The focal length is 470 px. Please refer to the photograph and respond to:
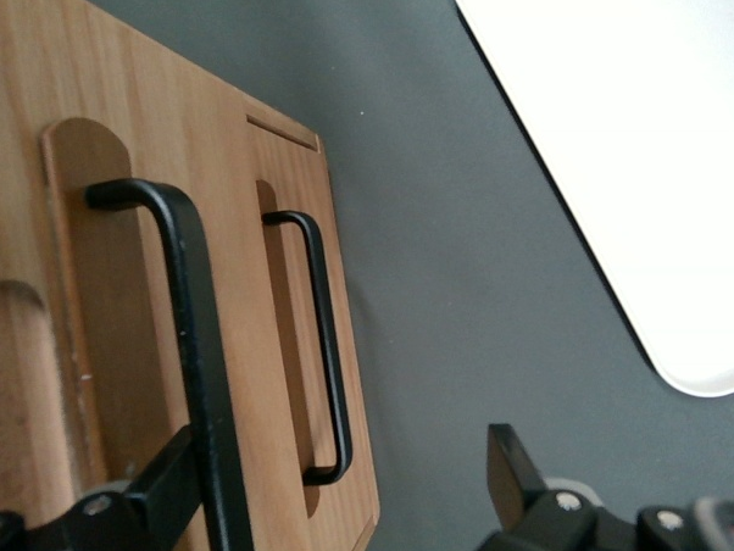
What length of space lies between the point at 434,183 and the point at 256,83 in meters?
0.187

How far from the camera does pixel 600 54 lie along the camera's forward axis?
1.117 feet

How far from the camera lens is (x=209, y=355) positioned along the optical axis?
13.8 cm

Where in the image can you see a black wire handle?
(189,332)

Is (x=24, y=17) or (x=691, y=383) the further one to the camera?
(x=691, y=383)

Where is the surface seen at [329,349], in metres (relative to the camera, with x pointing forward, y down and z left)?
(0.292, 0.046, 0.023)

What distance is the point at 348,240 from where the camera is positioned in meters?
0.410

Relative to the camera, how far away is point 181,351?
13.5cm

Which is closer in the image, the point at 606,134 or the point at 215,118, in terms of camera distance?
the point at 215,118

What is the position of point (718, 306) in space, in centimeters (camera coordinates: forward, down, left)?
(33.2, 2.2, -25.4)

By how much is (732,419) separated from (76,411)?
41.0 centimetres

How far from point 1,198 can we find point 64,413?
0.061 meters

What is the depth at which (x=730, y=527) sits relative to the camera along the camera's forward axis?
0.251 metres

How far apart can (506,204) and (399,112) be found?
116 mm

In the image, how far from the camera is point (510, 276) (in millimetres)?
374

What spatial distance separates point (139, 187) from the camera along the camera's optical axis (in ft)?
0.464

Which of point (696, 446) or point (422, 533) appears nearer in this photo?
point (696, 446)

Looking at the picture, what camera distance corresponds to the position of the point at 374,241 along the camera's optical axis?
404mm
